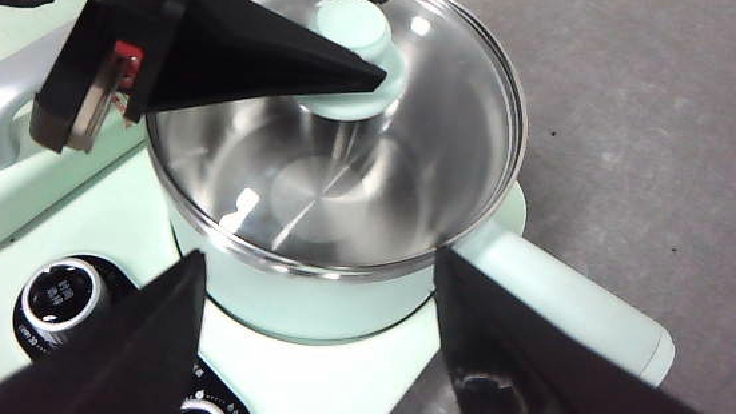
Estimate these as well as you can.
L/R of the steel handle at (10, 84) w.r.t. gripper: Left.
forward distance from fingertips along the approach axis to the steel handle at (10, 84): 15 centimetres.
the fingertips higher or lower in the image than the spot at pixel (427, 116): Lower.
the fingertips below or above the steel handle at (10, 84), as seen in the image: Below.
